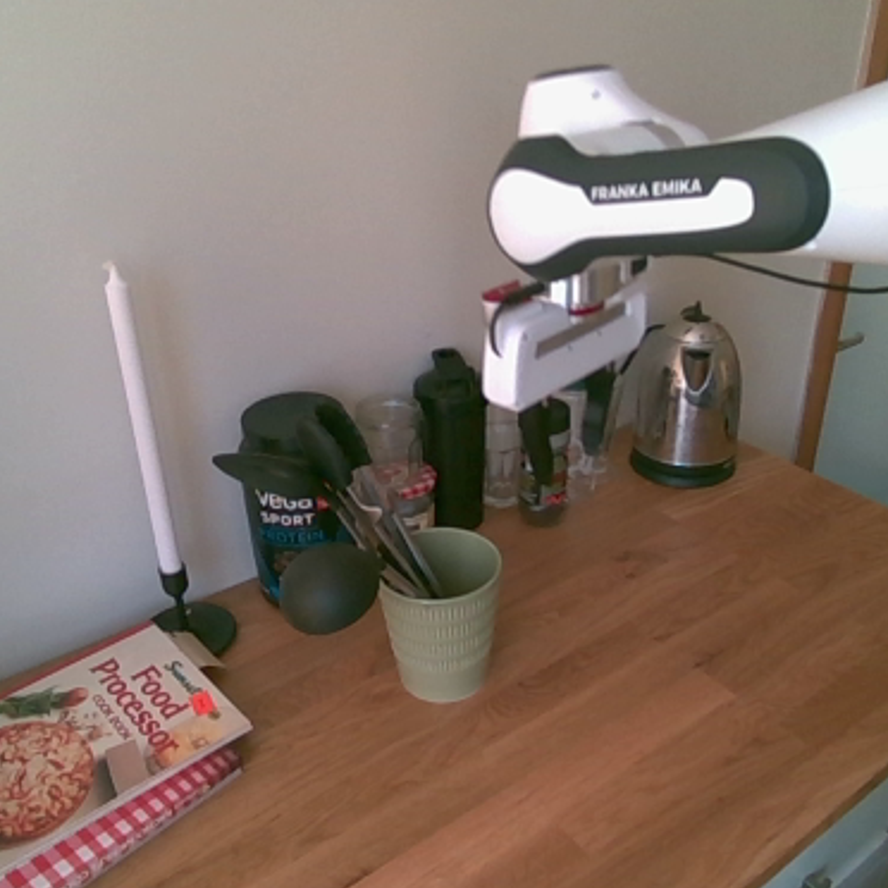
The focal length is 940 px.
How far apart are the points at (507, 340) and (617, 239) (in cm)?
17.9
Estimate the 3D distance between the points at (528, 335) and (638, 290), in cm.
15.1
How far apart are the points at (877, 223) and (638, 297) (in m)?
0.37
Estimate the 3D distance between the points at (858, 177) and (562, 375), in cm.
34.8
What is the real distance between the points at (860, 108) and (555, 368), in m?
0.35
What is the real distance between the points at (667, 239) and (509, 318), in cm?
21.2
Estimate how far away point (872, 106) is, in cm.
48.9
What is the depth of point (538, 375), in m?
0.78
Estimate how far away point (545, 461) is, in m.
0.85
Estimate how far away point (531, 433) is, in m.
0.84
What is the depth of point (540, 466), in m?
0.86
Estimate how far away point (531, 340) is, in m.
0.76
